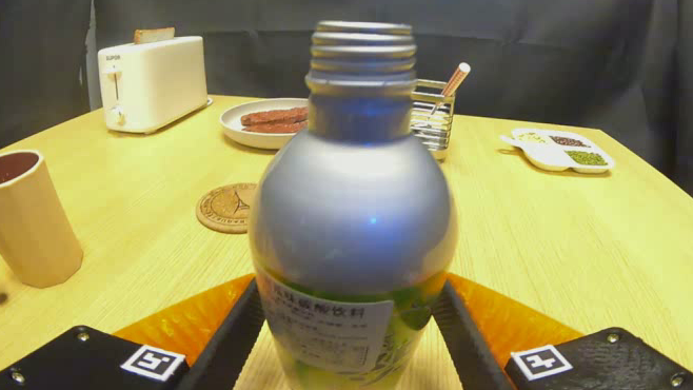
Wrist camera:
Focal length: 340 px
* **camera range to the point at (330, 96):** 82 mm
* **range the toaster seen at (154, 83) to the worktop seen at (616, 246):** 707 mm
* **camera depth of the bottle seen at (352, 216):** 83 mm
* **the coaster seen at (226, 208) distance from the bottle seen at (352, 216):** 277 mm
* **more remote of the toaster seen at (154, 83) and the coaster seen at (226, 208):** the toaster
